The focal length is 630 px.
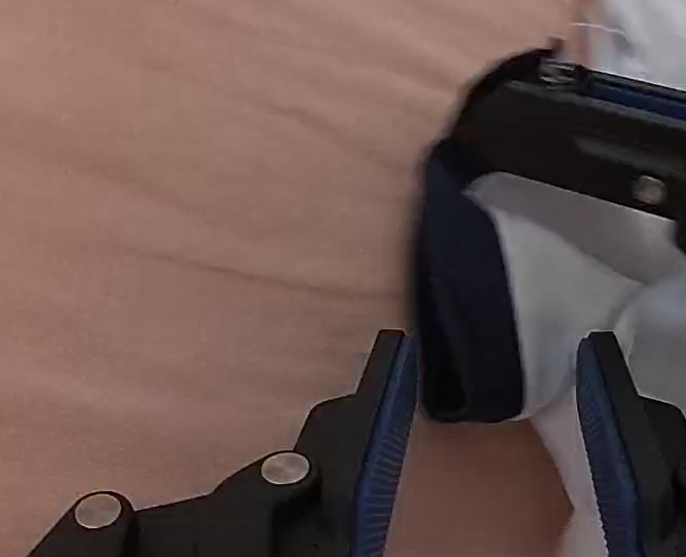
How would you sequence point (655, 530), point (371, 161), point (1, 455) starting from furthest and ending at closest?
point (371, 161) → point (1, 455) → point (655, 530)

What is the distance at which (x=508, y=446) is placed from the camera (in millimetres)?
151

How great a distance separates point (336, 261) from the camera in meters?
0.14

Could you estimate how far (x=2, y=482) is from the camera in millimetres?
102

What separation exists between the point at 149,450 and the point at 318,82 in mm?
91

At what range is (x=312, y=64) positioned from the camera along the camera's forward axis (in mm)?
147

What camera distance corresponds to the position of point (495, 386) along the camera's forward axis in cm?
14.3

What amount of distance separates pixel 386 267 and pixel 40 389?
0.08 m

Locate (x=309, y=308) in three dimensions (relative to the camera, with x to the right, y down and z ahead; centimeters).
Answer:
(-0.7, 0.6, 13.6)

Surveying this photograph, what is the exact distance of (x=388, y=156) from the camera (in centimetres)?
15.2

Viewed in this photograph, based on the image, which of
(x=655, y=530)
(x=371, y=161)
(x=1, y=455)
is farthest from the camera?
(x=371, y=161)

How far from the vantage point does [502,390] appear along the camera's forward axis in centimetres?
14.4

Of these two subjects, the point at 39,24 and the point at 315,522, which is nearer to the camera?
the point at 315,522

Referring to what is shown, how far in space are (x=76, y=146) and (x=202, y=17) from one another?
0.140 feet

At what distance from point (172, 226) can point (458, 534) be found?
3.69 inches

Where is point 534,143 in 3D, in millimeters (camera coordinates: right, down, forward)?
(36, -26, 115)

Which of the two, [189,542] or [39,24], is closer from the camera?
[189,542]

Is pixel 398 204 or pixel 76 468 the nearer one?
pixel 76 468

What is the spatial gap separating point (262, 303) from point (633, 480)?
8.1 cm

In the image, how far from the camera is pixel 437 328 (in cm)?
14.5

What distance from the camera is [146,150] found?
0.13m

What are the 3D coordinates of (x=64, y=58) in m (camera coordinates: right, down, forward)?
(-0.061, -0.043, 0.120)

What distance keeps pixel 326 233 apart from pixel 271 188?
1.6 cm
